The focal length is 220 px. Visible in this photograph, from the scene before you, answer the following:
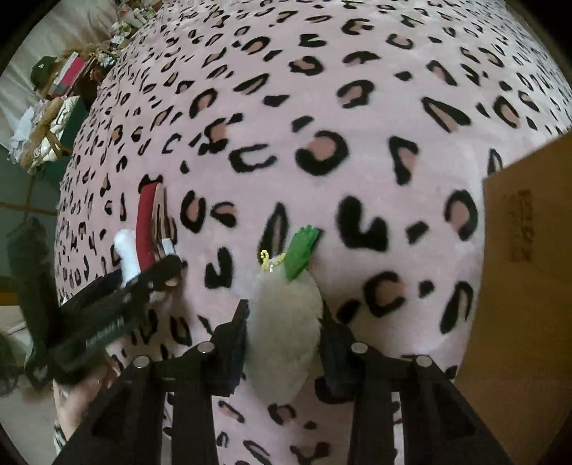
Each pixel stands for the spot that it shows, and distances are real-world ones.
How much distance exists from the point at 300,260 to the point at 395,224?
64 millimetres

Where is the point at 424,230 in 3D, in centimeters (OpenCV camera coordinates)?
(8.9, -0.9, 11.6)

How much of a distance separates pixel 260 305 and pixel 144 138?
0.865ft

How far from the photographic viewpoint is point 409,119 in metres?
0.12

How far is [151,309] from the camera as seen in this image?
0.20m

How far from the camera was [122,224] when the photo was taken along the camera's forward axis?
220 millimetres

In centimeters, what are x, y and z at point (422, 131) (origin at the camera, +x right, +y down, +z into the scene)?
(9.7, -7.9, 11.4)

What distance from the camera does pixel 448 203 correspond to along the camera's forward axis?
11.0 cm

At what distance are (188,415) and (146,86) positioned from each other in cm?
43.6

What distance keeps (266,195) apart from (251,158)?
3.5 cm

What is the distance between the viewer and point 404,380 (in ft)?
0.20

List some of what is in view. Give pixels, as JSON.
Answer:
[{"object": "gold bead chain", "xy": [264, 259]}, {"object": "cardboard box", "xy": [529, 268]}]

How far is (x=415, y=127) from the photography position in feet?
0.38

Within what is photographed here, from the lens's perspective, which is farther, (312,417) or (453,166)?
(312,417)

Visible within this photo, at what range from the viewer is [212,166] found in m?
0.17

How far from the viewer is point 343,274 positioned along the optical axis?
135 mm

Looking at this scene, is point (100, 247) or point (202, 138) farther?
point (100, 247)

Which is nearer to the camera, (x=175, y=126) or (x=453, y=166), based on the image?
(x=453, y=166)
